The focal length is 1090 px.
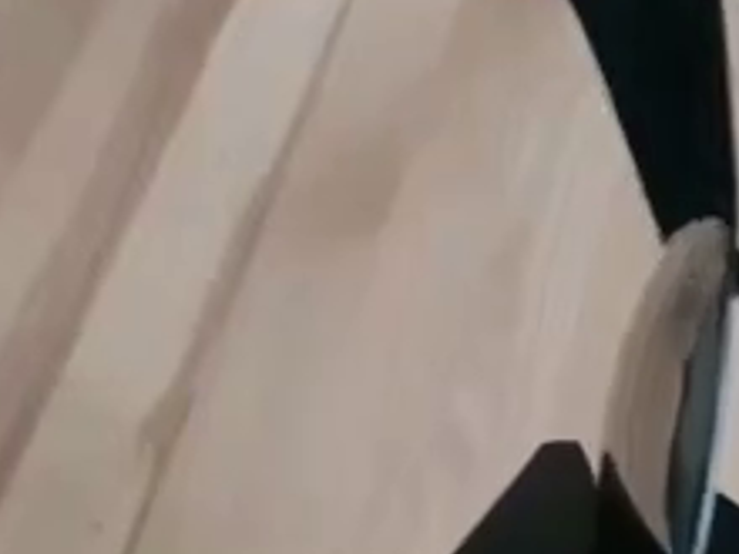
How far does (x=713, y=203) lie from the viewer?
0.128m

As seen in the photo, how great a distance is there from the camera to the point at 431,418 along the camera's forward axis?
0.437 metres

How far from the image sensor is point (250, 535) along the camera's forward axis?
1.314 feet

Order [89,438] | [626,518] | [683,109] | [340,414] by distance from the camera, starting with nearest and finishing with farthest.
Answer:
[626,518]
[683,109]
[89,438]
[340,414]

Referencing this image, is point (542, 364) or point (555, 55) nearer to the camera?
point (542, 364)

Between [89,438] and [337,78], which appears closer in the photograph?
[89,438]

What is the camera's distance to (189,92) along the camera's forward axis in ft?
1.521

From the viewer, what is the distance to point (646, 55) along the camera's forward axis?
0.403 feet

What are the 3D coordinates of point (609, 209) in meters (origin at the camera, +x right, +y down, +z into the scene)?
(0.113, -0.031, 0.501)

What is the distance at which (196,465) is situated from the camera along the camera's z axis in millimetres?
405

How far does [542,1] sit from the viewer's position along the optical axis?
0.537 metres

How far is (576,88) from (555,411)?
0.541 ft

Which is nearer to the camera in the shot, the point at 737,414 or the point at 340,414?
the point at 340,414

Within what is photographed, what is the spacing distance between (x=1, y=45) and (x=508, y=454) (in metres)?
0.260

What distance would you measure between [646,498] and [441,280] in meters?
0.375

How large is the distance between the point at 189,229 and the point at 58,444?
9.8 centimetres

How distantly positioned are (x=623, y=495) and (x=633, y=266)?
0.416m

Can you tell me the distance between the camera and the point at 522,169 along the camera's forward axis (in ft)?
1.625

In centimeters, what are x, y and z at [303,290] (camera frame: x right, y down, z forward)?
(-2.5, 0.6, 44.3)

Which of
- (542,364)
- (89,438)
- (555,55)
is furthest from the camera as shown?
(555,55)

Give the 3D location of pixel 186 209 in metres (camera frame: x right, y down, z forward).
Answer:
(-0.071, -0.026, 0.443)

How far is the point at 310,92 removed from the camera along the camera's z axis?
0.479 metres
